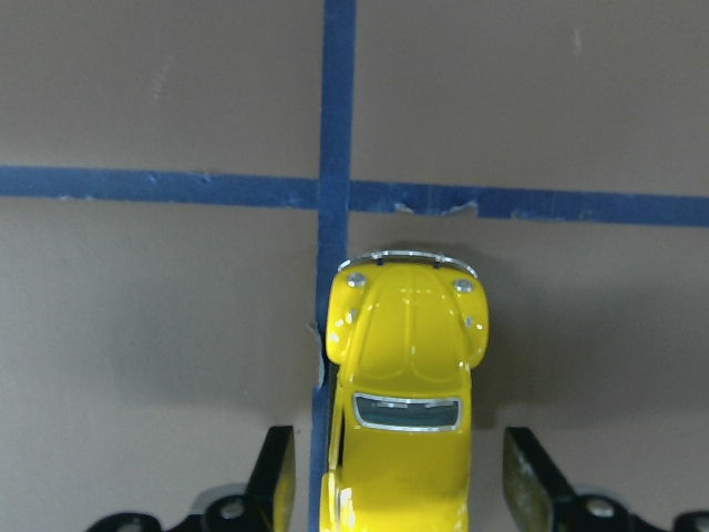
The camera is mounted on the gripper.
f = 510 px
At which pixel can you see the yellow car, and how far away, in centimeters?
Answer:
<408, 345>, 14.4 cm
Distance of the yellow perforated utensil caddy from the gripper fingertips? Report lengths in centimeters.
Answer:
I don't see a yellow perforated utensil caddy.
